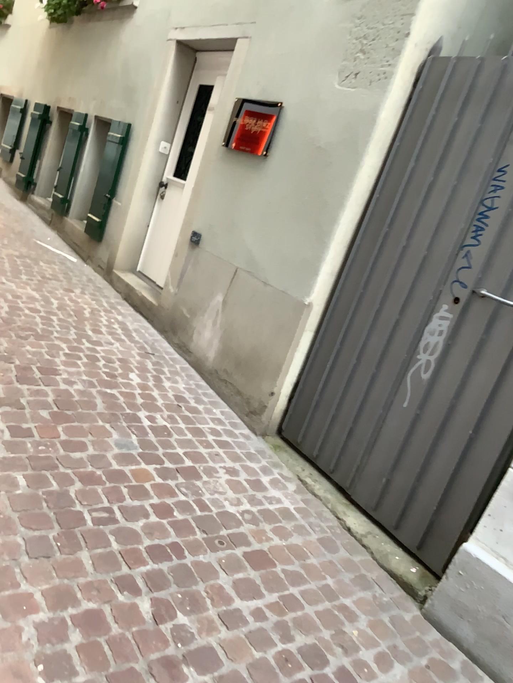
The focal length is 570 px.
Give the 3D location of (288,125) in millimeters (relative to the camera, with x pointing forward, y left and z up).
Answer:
(3217, -185, 1179)

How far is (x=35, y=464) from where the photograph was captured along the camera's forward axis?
2.11 meters

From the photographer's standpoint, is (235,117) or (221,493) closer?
(221,493)

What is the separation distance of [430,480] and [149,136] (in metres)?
3.60

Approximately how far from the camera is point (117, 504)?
81.3 inches

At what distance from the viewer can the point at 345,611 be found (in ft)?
6.46

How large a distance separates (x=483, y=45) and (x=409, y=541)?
2434 millimetres

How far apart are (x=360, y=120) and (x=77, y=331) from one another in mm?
2072

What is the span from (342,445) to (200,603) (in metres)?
1.17

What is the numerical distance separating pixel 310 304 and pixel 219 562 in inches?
54.7

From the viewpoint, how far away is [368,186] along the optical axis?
111 inches

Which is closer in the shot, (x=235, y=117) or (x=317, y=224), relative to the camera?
(x=317, y=224)

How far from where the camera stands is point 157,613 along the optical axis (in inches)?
65.5

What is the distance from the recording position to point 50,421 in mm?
2432

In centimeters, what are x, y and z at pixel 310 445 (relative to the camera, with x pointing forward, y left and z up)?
(291, -28, -57)

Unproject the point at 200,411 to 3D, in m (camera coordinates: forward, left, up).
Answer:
(3.13, 0.30, -0.42)

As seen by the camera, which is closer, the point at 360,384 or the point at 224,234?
the point at 360,384

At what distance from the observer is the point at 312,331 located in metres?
2.98

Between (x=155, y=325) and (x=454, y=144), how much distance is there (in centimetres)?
244

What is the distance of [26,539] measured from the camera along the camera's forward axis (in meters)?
1.75

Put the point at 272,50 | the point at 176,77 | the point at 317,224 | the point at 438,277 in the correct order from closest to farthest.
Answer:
the point at 438,277, the point at 317,224, the point at 272,50, the point at 176,77

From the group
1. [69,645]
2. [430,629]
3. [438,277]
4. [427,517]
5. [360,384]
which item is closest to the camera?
[69,645]

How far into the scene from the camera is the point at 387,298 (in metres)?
2.67
